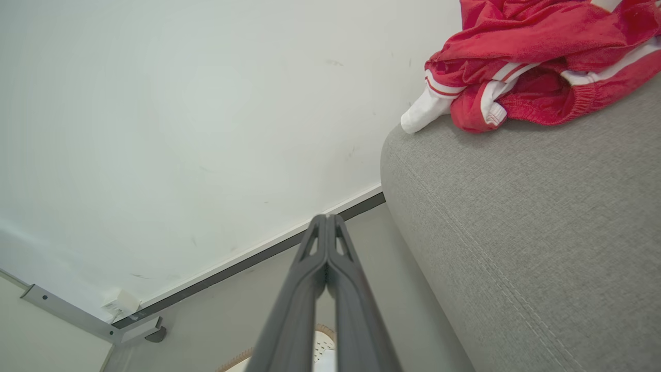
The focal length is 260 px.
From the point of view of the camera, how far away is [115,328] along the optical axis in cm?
81.2

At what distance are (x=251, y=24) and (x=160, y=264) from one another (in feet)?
2.581

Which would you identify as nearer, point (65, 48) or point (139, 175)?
point (65, 48)

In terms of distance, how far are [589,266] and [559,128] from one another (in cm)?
13.5

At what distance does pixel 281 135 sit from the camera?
0.655m

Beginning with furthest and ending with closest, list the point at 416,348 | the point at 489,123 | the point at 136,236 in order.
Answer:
the point at 136,236 > the point at 416,348 > the point at 489,123

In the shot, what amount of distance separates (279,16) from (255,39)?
6.9 cm

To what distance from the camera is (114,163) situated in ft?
2.101

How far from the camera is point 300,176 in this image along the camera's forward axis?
730mm

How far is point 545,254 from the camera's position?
0.581 ft

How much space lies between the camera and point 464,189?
0.257 meters

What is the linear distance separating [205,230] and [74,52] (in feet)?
1.704

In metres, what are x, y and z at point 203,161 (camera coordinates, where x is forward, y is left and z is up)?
(0.670, 0.336, 0.119)

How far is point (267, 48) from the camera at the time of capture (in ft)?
1.785

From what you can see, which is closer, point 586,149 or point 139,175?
point 586,149

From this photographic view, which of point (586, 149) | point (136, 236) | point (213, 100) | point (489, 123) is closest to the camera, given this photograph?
point (586, 149)

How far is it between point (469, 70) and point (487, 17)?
0.052m

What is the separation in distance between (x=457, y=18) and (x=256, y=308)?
2.988 feet

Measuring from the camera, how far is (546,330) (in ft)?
0.525

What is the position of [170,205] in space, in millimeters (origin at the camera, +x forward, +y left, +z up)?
(728, 464, 3)

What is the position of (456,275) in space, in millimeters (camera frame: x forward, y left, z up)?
(243, -124, -67)

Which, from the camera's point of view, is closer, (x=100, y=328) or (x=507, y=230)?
(x=507, y=230)

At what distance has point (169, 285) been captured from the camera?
910 millimetres
